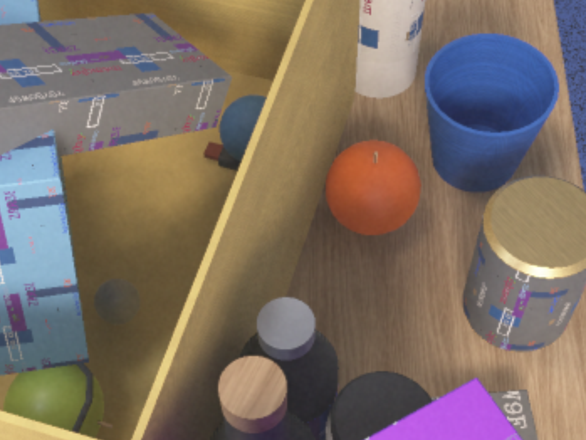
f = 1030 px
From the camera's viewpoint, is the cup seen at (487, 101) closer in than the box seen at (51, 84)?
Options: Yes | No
No
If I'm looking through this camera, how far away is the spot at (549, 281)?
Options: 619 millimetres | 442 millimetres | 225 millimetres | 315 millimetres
619 millimetres
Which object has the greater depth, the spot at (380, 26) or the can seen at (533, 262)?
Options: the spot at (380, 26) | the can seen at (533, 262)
the spot at (380, 26)
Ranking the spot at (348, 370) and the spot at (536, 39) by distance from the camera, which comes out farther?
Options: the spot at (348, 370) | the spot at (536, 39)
the spot at (536, 39)
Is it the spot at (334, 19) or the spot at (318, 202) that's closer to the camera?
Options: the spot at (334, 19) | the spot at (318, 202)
the spot at (334, 19)
